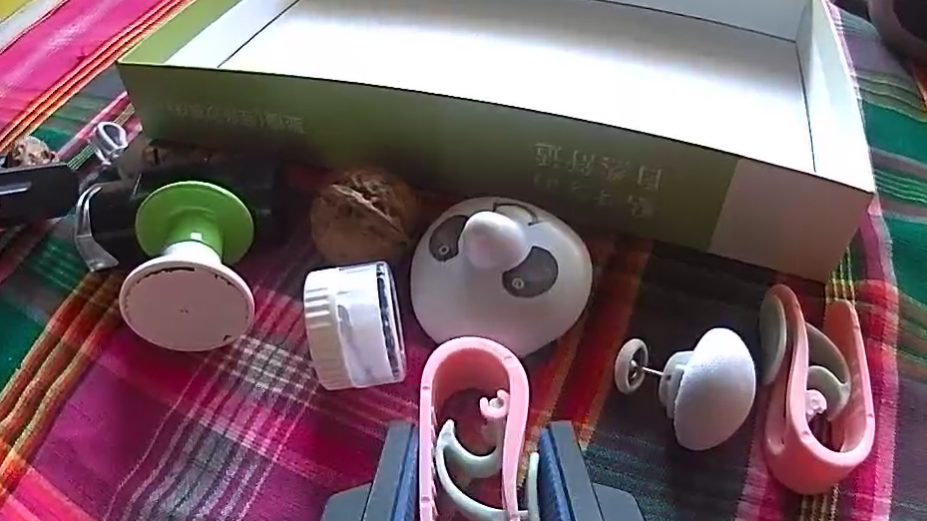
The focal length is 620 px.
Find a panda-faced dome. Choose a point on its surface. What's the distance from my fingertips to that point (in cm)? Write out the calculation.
Where the fingertips would meet: pixel (479, 455), depth ≈ 12.9 cm
Panda-faced dome: pixel (499, 276), depth ≈ 13.7 cm
Ahead = object depth - fingertip depth = 13.7 - 12.9 = 0.8 cm
Right of the fingertips ≈ 0.5 cm
Down from the fingertips ≈ -3.9 cm
Total distance = √(ahead² + right² + down²) = √(0.8² + 0.5² + (-3.9)²) = 4.0 cm
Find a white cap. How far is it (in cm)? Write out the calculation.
Position in the image: (354, 326)
Edge pixels: (345, 265), (361, 388)
Size in pixels = √((361 - 345)² + (388 - 265)²) = 124 px
Real size ≈ 2.6 cm
Distance = focal length × real size / size in pixels = 620 × 2.6 / 124 = 13.0 cm
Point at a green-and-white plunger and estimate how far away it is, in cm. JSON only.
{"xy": [190, 257], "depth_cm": 12.8}
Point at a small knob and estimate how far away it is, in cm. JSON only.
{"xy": [713, 386], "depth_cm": 11.4}
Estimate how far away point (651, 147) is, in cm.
14.1
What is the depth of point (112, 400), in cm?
14.0
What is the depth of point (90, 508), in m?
0.122
